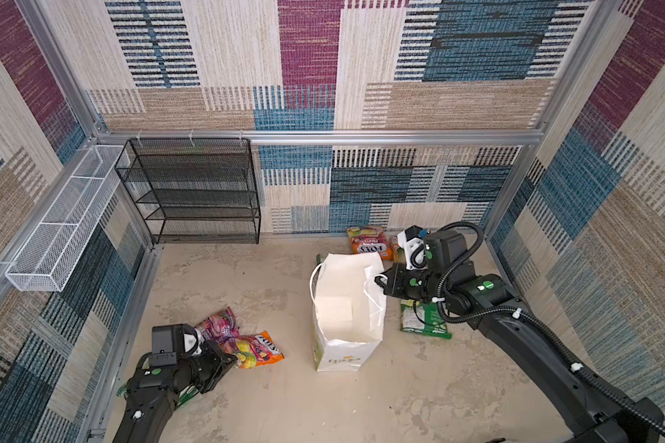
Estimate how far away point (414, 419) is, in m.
0.85
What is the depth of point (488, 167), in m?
1.10
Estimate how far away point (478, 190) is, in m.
1.17
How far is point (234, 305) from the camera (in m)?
1.06
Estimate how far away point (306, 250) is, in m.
1.21
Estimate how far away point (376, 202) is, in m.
1.20
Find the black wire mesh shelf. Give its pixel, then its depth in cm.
(189, 192), 113.5 cm
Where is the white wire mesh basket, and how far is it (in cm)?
(36, 265), 70.2 cm
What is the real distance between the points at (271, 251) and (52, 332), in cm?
64.3
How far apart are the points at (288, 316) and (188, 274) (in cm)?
36.2
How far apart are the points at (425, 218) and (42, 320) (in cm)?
114.7
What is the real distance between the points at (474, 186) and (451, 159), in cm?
14.7
